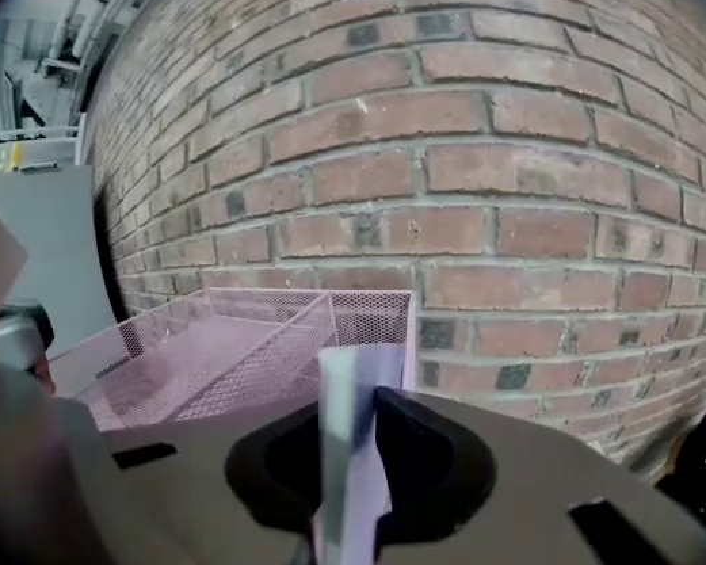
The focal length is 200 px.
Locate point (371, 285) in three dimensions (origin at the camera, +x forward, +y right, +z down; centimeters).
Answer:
(22.3, 2.1, 0.3)

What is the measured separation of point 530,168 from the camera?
0.137 meters

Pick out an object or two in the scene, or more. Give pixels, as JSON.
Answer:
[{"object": "notebook", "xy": [351, 495]}]

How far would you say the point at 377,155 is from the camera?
0.598 ft

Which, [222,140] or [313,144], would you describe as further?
[222,140]

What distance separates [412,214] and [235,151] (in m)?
0.251

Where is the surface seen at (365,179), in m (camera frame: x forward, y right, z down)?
(0.193, 0.011, -0.104)

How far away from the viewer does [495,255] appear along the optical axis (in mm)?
172

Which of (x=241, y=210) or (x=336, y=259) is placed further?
(x=241, y=210)

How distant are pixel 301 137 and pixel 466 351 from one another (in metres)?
0.307

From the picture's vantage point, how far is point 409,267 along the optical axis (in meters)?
0.204

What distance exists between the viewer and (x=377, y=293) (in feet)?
0.716

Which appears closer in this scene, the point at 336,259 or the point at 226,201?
the point at 336,259

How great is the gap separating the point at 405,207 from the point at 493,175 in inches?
3.53

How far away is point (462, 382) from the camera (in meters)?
0.219

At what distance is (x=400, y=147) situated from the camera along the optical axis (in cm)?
17.3

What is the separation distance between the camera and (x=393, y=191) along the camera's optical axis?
0.616 ft

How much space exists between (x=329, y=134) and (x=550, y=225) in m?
0.241
